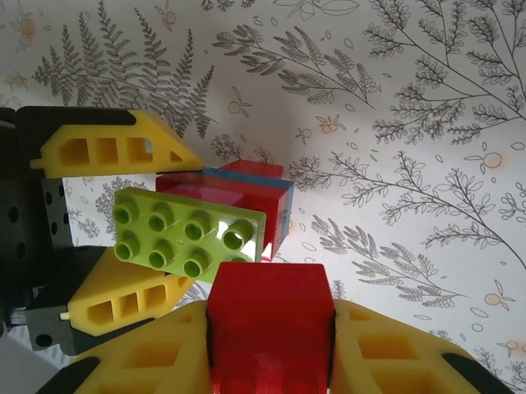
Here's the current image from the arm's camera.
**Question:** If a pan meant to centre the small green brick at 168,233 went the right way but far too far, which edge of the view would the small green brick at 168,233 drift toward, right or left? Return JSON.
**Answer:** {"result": "right"}

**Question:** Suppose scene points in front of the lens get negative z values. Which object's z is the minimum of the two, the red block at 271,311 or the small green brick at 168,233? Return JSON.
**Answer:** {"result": "the small green brick"}

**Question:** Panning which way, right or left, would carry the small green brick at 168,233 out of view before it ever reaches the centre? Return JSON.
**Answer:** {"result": "right"}

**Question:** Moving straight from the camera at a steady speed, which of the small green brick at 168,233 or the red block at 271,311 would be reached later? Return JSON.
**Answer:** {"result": "the small green brick"}

